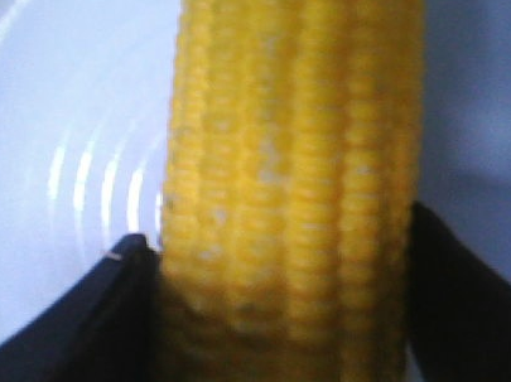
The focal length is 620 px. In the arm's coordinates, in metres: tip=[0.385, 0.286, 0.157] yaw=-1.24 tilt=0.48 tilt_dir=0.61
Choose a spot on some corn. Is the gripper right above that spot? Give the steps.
Corn: at (297, 110)
Going straight down, the gripper lands at: (288, 275)
Offset right in the picture: about 0.006 m
Offset up in the picture: about 0.029 m
Picture right, in the arm's axes = (cos(yaw), sin(yaw)) = (cos(-1.24), sin(-1.24)) = (0.325, -0.946)
Picture up, in the arm's axes = (-sin(yaw), cos(yaw)) = (0.946, 0.325)
Move = offset right * picture right + offset up * picture up = 0.006 * (0.325, -0.946) + 0.029 * (0.946, 0.325) = (0.029, 0.004) m
New position = tip + move = (0.385, 0.286) + (0.029, 0.004) = (0.414, 0.290) m
Distance to move = sqrt(0.029^2 + 0.004^2) = 0.029 m
Lined up (within 0.02 m)? 0.029 >= 0.02, so no
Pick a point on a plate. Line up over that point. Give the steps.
Plate: at (22, 53)
Going straight down, the gripper lands at: (288, 275)
Offset right in the picture: about -0.068 m
Offset up in the picture: about 0.050 m
Picture right, in the arm's axes = (cos(yaw), sin(yaw)) = (cos(-1.24), sin(-1.24)) = (0.325, -0.946)
Picture up, in the arm's axes = (-sin(yaw), cos(yaw)) = (0.946, 0.325)
Move = offset right * picture right + offset up * picture up = -0.068 * (0.325, -0.946) + 0.050 * (0.946, 0.325) = (0.025, 0.081) m
New position = tip + move = (0.385, 0.286) + (0.025, 0.081) = (0.410, 0.367) m
Distance to move = sqrt(0.025^2 + 0.081^2) = 0.085 m
Already lined up (within 0.02 m)? 0.085 >= 0.02, so no
